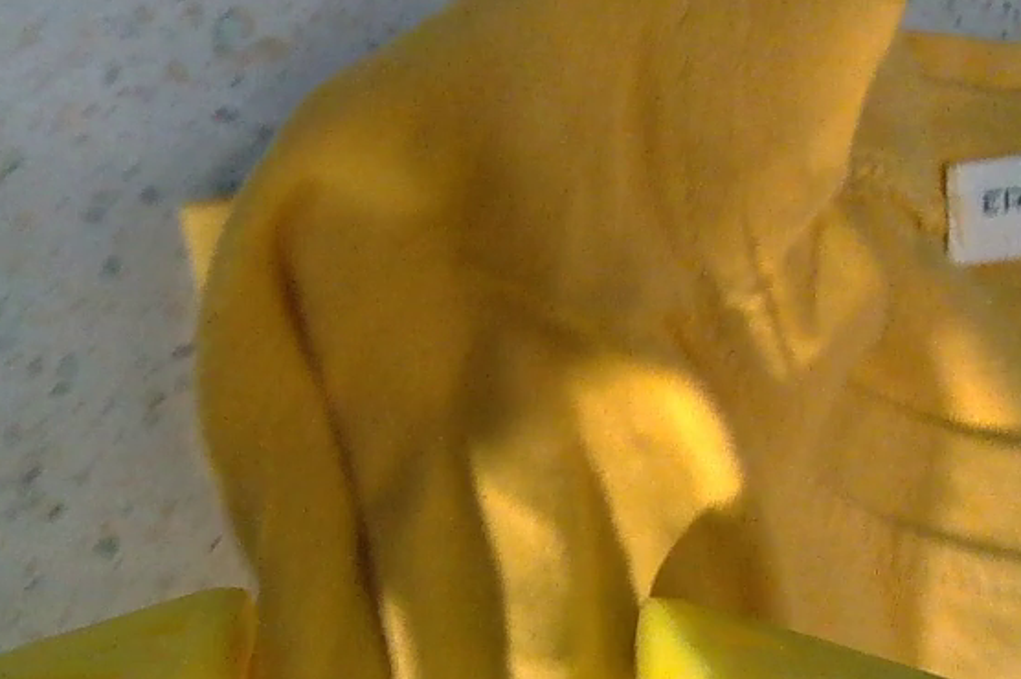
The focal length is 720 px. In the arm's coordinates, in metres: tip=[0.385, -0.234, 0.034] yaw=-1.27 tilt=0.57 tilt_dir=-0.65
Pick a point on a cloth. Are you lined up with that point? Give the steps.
Cloth: at (592, 320)
Where the gripper would land: (444, 632)
Offset right in the picture ≈ 0.018 m
Offset up in the picture ≈ 0.041 m
Picture right, in the arm's axes = (cos(yaw), sin(yaw)) = (cos(-1.27), sin(-1.27)) = (0.296, -0.955)
Picture up, in the arm's axes = (-sin(yaw), cos(yaw)) = (0.955, 0.296)
Move = offset right · picture right + offset up · picture up = 0.018 · (0.296, -0.955) + 0.041 · (0.955, 0.296) = (0.044, -0.005) m
Goal = tip + move = (0.385, -0.234) + (0.044, -0.005) = (0.429, -0.239) m
Length of the move = √(0.044² + (-0.005)²) = 0.044 m
Lined up (within 0.02 m)? 0.044 ≥ 0.02, so no
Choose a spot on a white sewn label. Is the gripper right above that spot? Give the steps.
White sewn label: at (983, 191)
Where the gripper would land: (444, 632)
Offset right in the picture ≈ 0.097 m
Offset up in the picture ≈ 0.059 m
Picture right, in the arm's axes = (cos(yaw), sin(yaw)) = (cos(-1.27), sin(-1.27)) = (0.296, -0.955)
Picture up, in the arm's axes = (-sin(yaw), cos(yaw)) = (0.955, 0.296)
Move = offset right · picture right + offset up · picture up = 0.097 · (0.296, -0.955) + 0.059 · (0.955, 0.296) = (0.085, -0.075) m
Goal = tip + move = (0.385, -0.234) + (0.085, -0.075) = (0.470, -0.309) m
Length of the move = √(0.085² + (-0.075)²) = 0.113 m
Lined up (within 0.02 m)? 0.113 ≥ 0.02, so no
